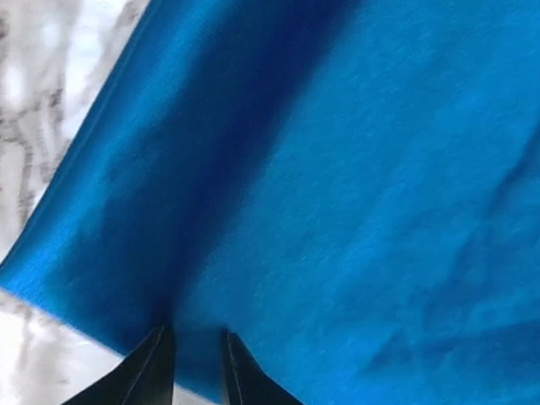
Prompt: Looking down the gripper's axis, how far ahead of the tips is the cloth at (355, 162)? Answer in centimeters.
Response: About 2.1 centimeters, forward only.

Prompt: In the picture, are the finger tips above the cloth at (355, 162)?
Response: No.

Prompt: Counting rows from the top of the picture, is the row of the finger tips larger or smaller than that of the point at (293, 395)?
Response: The row number is smaller for the finger tips.

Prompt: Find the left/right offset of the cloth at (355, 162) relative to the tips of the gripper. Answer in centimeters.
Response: About 4.1 centimeters right.

